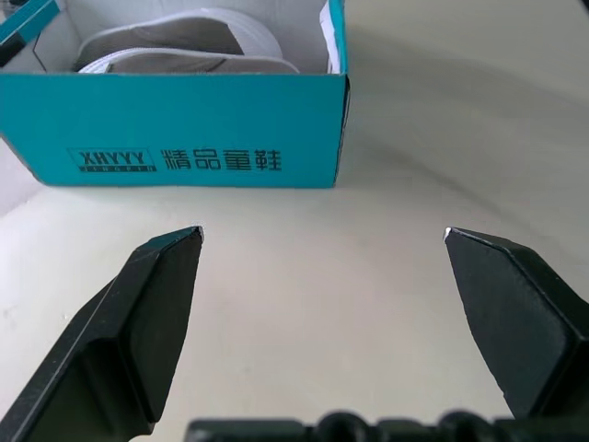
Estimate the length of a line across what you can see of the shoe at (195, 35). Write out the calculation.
True span ≈ 15.0 cm
Opposite edges: (84, 43), (269, 31)
Apparent span = √((269 − 84)² + (43 − 31)²) = 185 px
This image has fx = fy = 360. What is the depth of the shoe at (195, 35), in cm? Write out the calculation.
Depth = focal length × true span / apparent span = 360 × 15.0 / 185 = 29.2 cm
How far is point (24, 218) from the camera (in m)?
0.250
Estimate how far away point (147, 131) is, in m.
0.216
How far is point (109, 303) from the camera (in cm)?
6.4
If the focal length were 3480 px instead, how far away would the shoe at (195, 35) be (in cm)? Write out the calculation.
Depth = focal length × true span / apparent span = 3480 × 15.0 / 185 = 282.2 cm
